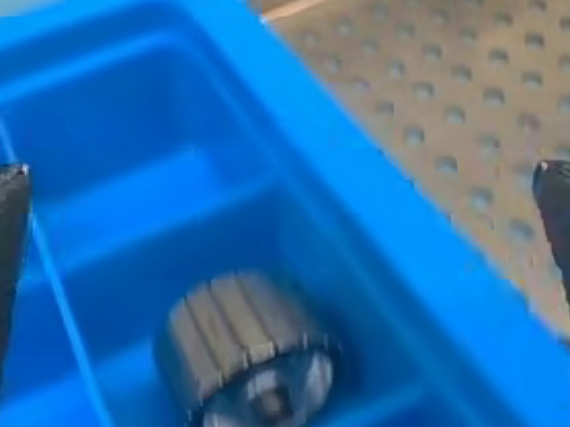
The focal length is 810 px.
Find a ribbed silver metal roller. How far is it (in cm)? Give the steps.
Position in the image: (245, 356)
Edge pixels: (173, 395), (321, 324)
Span in the image = sqrt((321 - 173)^2 + (395 - 324)^2) = 164 px
Physical span: about 3.1 cm
Distance from the camera = focal length * physical span / span in the image = 810 * 3.1 / 164 = 15.3 cm
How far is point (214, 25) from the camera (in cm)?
19.8
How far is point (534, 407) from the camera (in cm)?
11.5
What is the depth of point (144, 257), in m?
0.171
